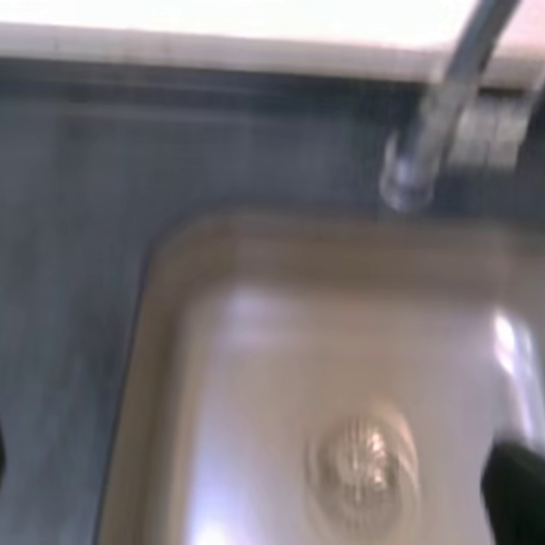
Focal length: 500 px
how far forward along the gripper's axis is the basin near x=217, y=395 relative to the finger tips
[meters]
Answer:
0.203 meters from the fingertips.
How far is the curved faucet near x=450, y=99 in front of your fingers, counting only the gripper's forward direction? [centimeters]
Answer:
Roughly 30.1 centimeters.
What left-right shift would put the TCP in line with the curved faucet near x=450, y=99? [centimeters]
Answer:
That's 14.3 centimeters right.
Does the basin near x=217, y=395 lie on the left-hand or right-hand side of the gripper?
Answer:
I'd say left.
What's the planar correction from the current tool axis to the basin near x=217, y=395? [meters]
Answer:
The gripper should go 0.023 meters left and 0.173 meters down.
